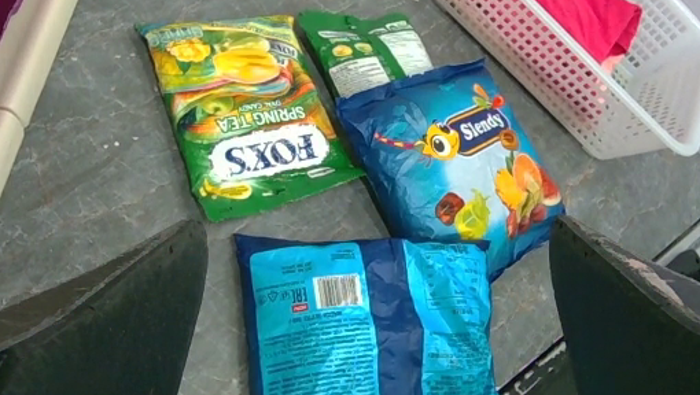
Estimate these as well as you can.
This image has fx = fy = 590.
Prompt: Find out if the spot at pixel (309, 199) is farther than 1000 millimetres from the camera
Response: no

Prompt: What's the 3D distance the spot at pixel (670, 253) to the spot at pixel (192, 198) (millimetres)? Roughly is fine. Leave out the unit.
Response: 538

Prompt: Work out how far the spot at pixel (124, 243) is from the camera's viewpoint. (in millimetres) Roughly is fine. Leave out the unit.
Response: 397

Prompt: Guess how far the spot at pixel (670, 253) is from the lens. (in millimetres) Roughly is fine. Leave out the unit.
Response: 666

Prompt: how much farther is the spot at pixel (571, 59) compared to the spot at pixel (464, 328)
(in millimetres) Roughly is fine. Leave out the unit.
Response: 144

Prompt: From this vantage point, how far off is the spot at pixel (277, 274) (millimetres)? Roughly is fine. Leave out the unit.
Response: 409

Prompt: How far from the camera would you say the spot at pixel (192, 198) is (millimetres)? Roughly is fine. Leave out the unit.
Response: 430

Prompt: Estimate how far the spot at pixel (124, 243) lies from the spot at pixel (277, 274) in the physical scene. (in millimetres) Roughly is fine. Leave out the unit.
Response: 102

